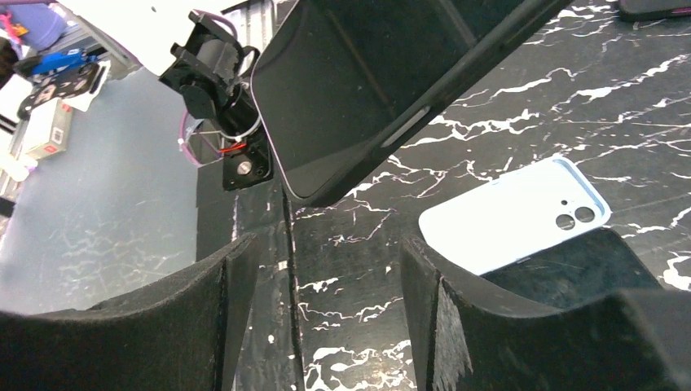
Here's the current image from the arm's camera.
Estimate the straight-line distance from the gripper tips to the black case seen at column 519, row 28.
101 mm.

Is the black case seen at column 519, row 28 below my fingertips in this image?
No.

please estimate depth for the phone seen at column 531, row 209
322 mm.

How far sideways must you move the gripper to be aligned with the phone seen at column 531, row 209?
Right by 179 mm.

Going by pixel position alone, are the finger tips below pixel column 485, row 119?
Yes.

